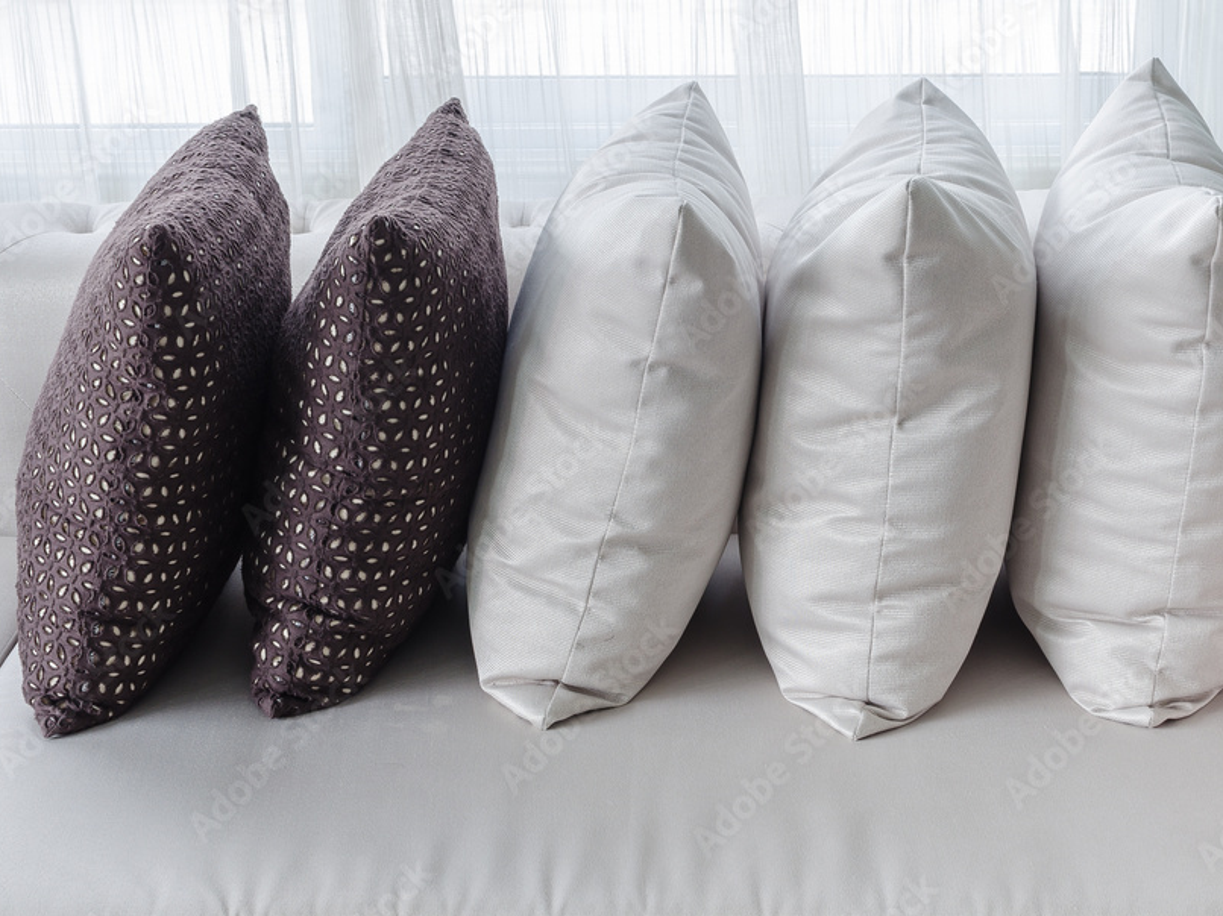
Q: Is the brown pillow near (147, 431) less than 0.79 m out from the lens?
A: no
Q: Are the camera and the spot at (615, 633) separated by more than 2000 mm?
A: no
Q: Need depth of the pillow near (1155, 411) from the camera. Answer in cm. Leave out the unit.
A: 140.3
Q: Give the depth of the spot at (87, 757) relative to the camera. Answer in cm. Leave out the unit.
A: 146.3
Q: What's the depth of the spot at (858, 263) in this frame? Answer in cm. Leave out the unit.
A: 136.0
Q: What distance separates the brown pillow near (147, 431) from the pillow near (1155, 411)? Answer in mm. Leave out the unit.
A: 777
